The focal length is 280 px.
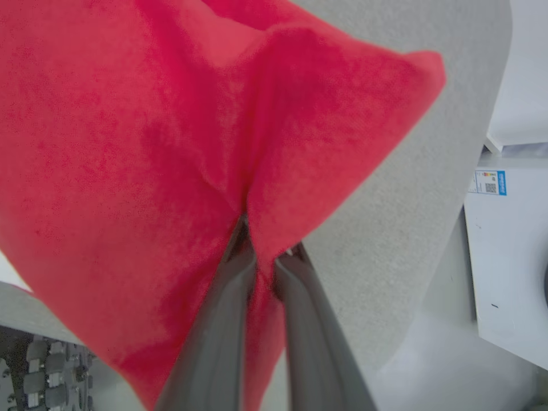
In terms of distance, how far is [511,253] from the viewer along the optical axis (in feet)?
2.22

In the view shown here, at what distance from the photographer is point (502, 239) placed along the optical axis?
68.2 centimetres

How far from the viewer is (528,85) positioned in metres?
0.59

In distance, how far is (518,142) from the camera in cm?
74.8

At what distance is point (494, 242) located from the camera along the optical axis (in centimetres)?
69.2

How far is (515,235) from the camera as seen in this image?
2.177 ft

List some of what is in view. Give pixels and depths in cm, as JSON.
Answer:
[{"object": "white washing machine", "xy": [513, 257], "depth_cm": 67.6}]
